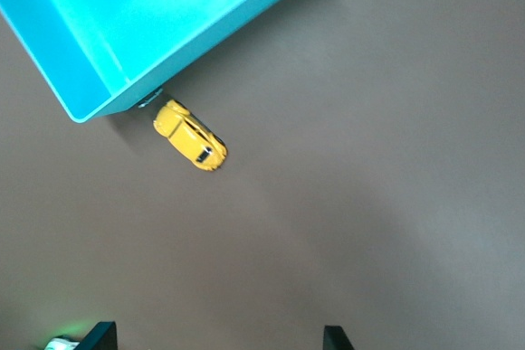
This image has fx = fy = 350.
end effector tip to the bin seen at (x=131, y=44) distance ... 43.5 cm
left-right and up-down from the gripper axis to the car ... Left by 5.7 cm, up by 12.0 cm
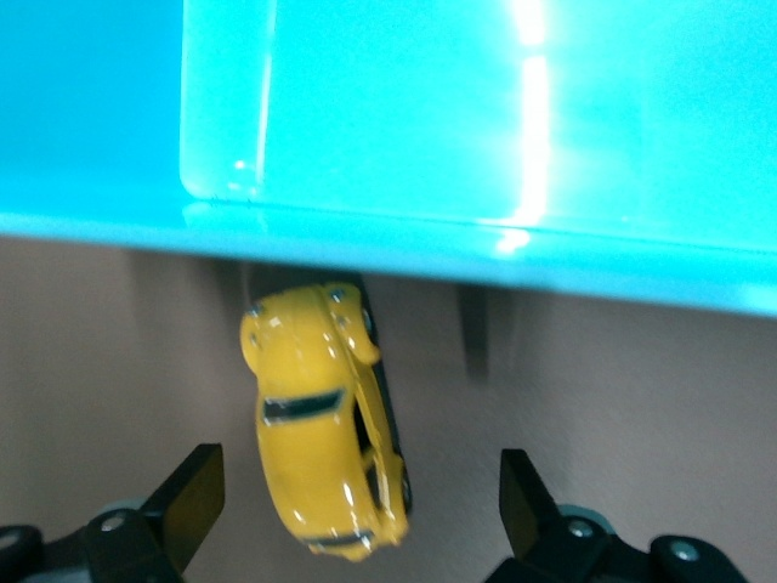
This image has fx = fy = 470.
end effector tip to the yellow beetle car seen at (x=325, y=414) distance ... 2.6 cm
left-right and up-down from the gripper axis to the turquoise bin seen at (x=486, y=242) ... Right by 4.3 cm, up by 8.1 cm
